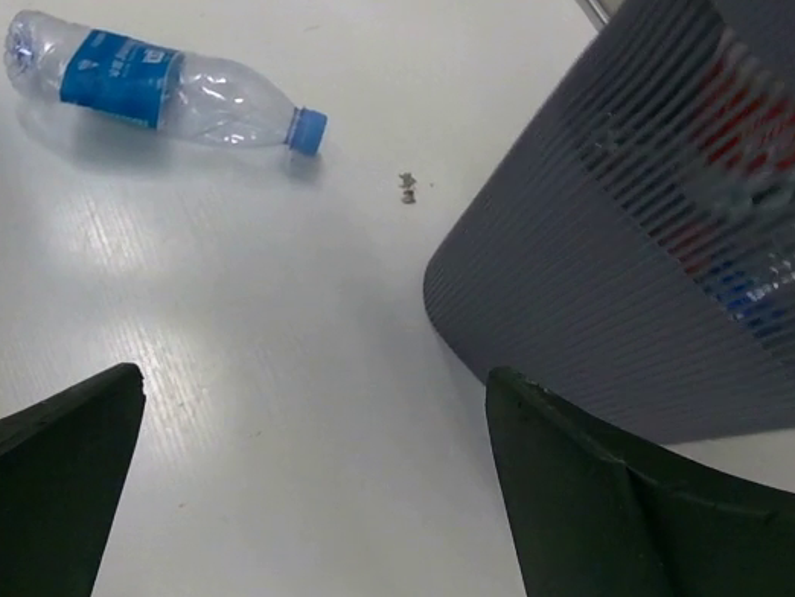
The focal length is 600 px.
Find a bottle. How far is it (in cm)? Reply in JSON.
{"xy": [207, 101], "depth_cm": 41.4}
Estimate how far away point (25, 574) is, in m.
0.095
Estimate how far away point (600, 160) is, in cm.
25.1
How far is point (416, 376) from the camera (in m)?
0.417
